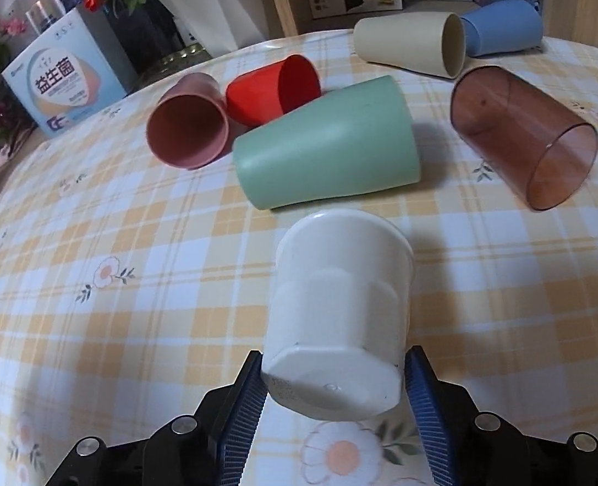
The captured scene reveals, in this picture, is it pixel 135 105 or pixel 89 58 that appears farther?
pixel 89 58

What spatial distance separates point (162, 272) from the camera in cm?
23.0

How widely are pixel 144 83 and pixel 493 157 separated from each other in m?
0.652

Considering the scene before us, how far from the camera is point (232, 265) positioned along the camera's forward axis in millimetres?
216

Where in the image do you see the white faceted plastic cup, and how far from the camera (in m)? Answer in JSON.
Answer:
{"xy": [340, 314], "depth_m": 0.101}

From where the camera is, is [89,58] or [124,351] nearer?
[124,351]

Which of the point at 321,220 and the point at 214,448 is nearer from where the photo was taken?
the point at 214,448

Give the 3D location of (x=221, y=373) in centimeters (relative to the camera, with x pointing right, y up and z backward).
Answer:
(-4.4, -7.1, -17.5)

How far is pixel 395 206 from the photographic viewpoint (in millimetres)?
211

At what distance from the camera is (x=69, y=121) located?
597 mm

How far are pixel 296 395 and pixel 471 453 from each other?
6.2cm

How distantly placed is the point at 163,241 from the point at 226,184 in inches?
2.62

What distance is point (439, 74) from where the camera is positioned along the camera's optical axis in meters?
0.280

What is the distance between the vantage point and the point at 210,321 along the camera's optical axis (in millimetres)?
196

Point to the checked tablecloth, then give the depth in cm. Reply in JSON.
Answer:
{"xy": [120, 220], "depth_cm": 28.3}

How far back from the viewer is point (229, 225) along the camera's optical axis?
238 millimetres

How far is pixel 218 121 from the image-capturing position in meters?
0.308

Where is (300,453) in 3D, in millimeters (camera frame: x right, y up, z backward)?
(-2, -100, -140)
